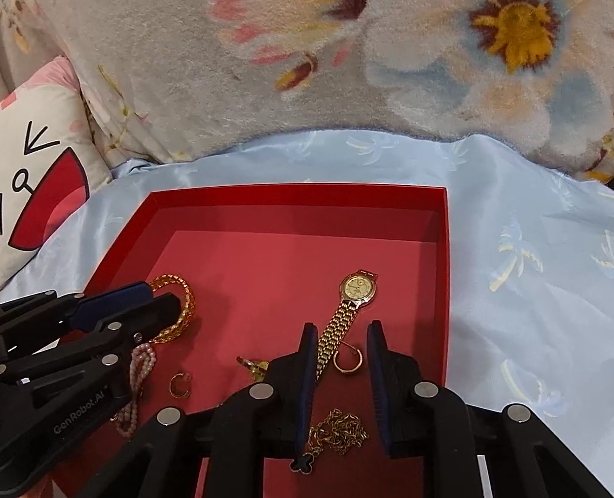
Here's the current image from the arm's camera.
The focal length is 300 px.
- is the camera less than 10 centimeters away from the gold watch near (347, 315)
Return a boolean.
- false
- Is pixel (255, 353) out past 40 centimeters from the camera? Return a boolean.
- false
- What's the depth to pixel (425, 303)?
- 17.0 centimeters
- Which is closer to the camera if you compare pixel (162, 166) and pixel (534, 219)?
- pixel (534, 219)
